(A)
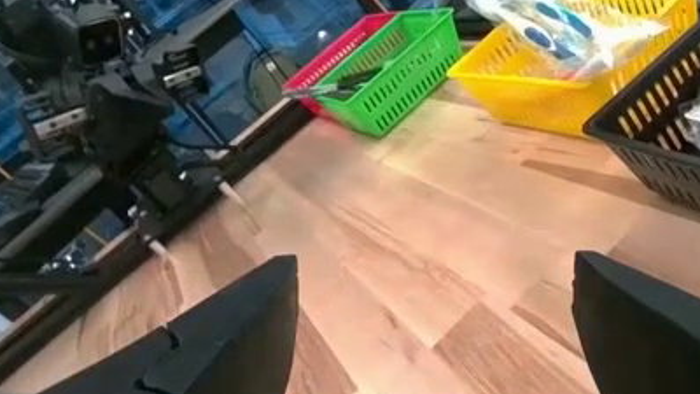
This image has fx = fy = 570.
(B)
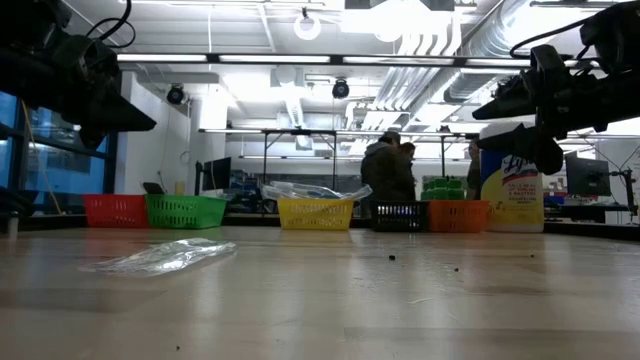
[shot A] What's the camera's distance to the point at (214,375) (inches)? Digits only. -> 2.7
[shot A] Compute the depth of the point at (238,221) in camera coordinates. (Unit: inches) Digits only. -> 24.7
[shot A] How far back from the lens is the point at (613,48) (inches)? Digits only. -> 11.4
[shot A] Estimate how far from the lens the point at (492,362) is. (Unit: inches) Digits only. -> 11.0
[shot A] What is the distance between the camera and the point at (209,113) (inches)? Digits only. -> 151.2
